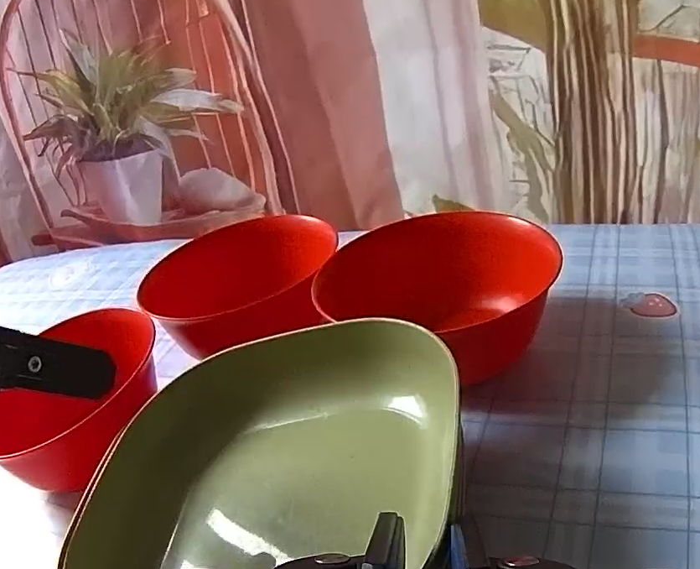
Please report the distance between the lens and point column 542, row 468.
=> around 23.8 centimeters
I need to know: is point column 534, row 383 nearer the camera than point column 598, row 188 is? Reply YES or NO.
=> YES
I'd like to know which is nearer the camera: point column 559, row 122 or point column 531, row 310.
=> point column 531, row 310
How far away does point column 468, row 165 sit from the point where this was shot?
=> around 53.8 centimeters
distance from camera to point column 664, row 562?
=> around 18.3 centimeters
Estimate the true distance between point column 542, row 468 and point column 598, row 188.
=> around 32.7 centimeters
Give the 3D distance separating point column 531, row 310 and point column 534, row 383.
=> around 3.9 centimeters
